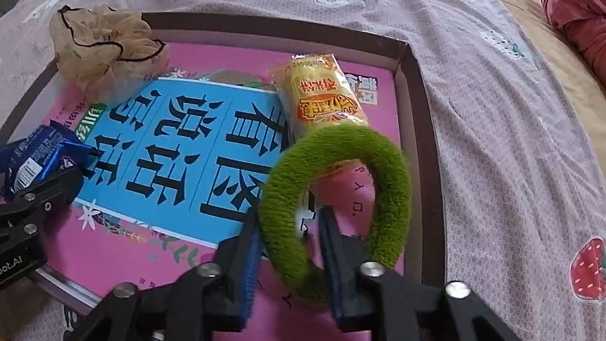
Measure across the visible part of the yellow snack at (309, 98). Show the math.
True size ~ 4.3 cm
Endpoints: (284, 108), (349, 84)
Size in pixels = sqrt((349 - 284)**2 + (108 - 84)**2) = 69 px
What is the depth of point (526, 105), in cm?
21.1
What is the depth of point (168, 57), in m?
0.209
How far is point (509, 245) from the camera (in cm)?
13.1
